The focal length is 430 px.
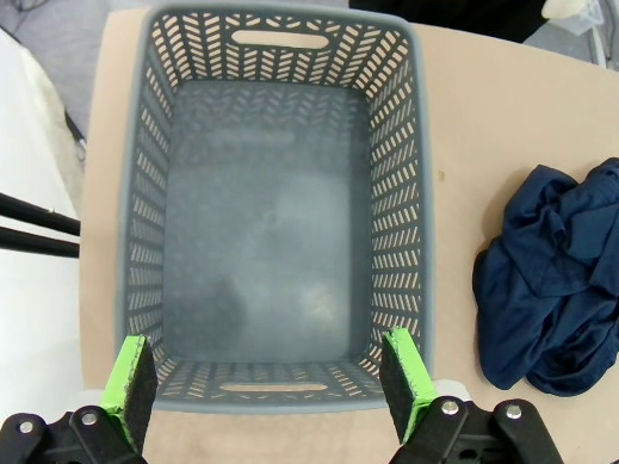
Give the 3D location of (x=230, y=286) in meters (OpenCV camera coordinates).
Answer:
(-0.074, 0.052, 0.404)

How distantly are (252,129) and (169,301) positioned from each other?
0.19 metres

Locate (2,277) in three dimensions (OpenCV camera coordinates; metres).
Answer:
(-0.565, 0.087, 0.658)

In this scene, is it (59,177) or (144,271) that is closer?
(144,271)

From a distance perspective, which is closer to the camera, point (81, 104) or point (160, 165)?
point (160, 165)

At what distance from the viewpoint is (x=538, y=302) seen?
1.348ft

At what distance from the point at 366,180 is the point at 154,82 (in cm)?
22.6

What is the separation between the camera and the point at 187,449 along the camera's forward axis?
384mm

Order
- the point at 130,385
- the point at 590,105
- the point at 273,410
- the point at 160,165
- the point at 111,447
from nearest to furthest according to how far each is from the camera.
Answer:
the point at 111,447, the point at 130,385, the point at 273,410, the point at 160,165, the point at 590,105

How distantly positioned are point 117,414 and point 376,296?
1.091 ft

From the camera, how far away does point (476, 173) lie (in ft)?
1.51

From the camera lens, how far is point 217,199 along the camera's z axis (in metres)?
0.41

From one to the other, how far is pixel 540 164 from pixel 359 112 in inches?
9.43

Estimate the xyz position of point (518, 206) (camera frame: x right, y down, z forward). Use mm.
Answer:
(220, -25, 420)

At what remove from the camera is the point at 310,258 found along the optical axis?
16.48 inches

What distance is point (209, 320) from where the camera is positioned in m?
0.40

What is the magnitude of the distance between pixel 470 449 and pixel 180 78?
1.344 feet

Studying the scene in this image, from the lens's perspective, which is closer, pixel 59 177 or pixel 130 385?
pixel 130 385

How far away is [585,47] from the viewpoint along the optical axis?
1622 millimetres

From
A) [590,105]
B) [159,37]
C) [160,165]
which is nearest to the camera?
[159,37]

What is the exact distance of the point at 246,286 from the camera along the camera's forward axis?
0.41 meters

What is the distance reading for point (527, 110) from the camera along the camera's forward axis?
48.3 cm

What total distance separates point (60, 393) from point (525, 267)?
81.5 cm
